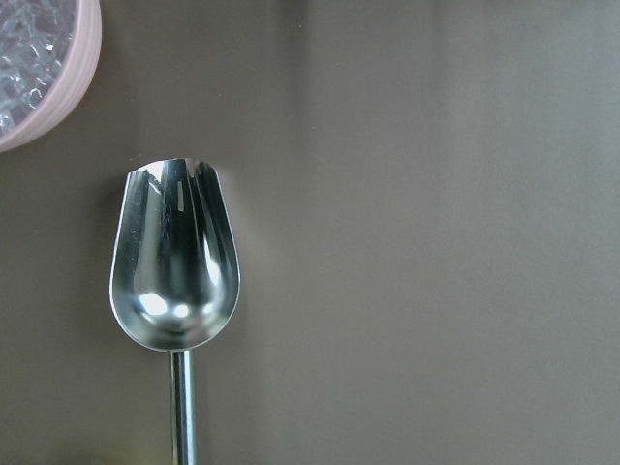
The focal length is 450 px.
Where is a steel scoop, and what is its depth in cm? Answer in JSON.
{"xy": [175, 268], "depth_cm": 35.2}
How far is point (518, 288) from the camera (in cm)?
38.1
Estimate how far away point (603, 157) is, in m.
0.37
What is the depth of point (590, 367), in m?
0.39
